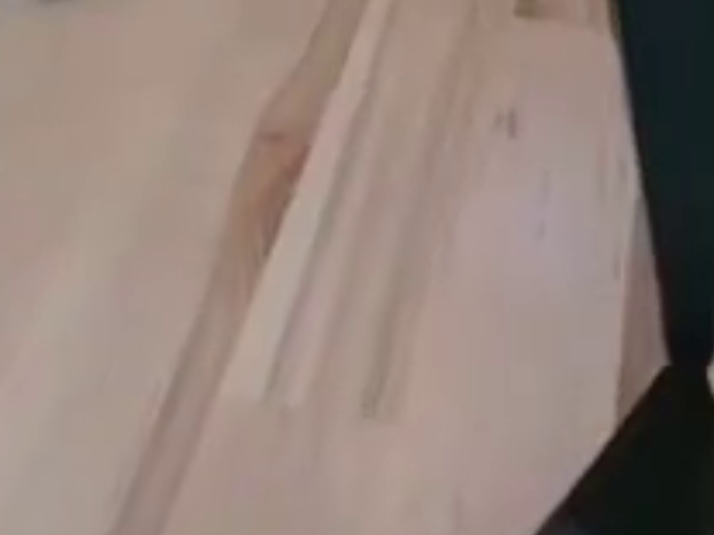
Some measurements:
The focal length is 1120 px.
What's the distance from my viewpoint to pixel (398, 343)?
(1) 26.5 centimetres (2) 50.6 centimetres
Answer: 1
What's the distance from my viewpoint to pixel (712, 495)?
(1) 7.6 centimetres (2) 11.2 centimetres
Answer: 1
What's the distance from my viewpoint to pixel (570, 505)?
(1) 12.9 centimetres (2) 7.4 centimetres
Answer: 2
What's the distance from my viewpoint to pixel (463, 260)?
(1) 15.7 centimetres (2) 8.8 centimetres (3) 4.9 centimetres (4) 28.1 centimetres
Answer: 4
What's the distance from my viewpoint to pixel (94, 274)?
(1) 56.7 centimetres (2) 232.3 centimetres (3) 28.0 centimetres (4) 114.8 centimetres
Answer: 3
